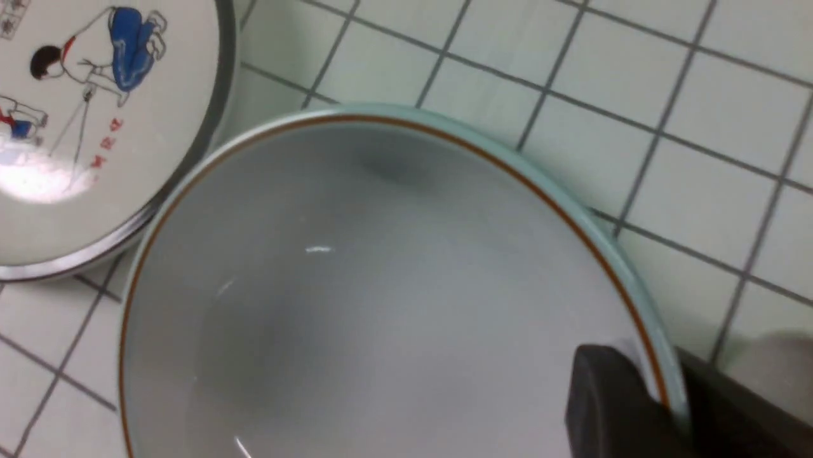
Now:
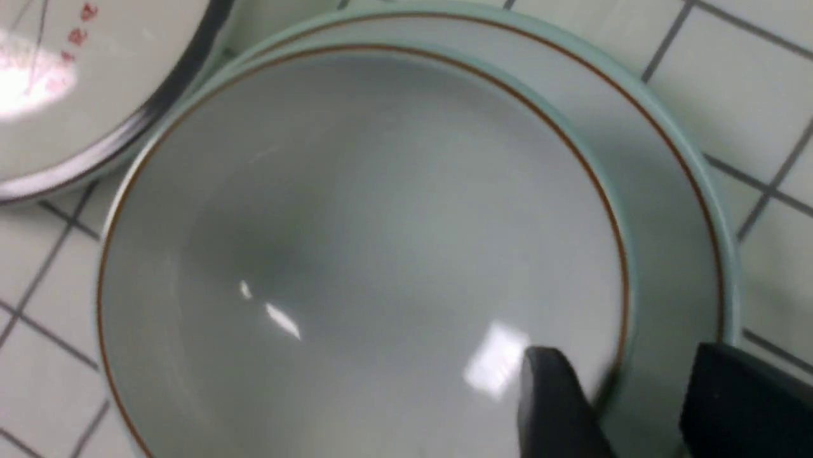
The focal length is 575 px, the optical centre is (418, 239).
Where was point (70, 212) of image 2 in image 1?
[100, 282]
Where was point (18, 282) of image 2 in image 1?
[59, 346]
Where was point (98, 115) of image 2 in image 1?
[124, 207]
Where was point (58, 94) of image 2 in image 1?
[91, 187]
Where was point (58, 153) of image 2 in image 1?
[93, 238]
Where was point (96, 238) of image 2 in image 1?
[122, 303]
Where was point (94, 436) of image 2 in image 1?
out of view
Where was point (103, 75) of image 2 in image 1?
[127, 176]
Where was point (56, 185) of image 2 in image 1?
[93, 262]
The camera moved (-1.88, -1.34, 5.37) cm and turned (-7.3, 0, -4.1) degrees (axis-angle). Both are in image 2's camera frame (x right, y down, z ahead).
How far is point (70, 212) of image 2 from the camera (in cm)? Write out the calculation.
Same point in image 1: (100, 282)
Lens distortion: small
Corrected for the turn = (100, 282) rotated by (7.3, 0, 4.1) degrees = (100, 186)
Parallax in x = 100 − 70 = 30 px
Pixels from centre = 100 − 418 = -318 px
Depth = (focal length × move right − pixels from centre × move ahead) ÷ parallax = (575 × (-1.88) − (-318) × 5.37) ÷ 30 = (-1081 − (-1707.66)) ÷ 30 = 626.66 ÷ 30 = 20.9 cm
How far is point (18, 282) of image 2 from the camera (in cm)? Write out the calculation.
Same point in image 1: (59, 346)
Lens distortion: small
Corrected for the turn = (59, 346) rotated by (7.3, 0, 4.1) degrees = (59, 246)
Parallax in x = 59 − 18 = 41 px
Pixels from centre = 59 − 418 = -359 px
Depth = (focal length × move right − pixels from centre × move ahead) ÷ parallax = (575 × (-1.88) − (-359) × 5.37) ÷ 41 = (-1081 − (-1927.83)) ÷ 41 = 846.83 ÷ 41 = 20.7 cm
